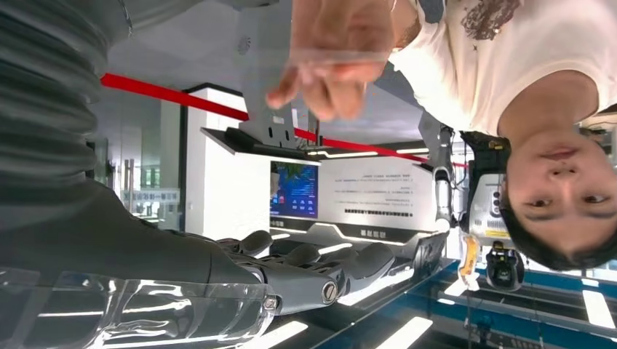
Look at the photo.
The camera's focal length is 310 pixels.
Operator: Which of the spot at pixel 291,145 and the spot at pixel 140,209 is at the greater distance from the camera?
Robot: spot at pixel 140,209
Operator: Not the pixel distance, the real one: how far is the spot at pixel 291,145 from the spot at pixel 140,209, in metres? Number only.
Robot: 2.44
Operator: Can you tell how far the spot at pixel 258,95 is from the camera, in metres? Number only.
Robot: 1.27
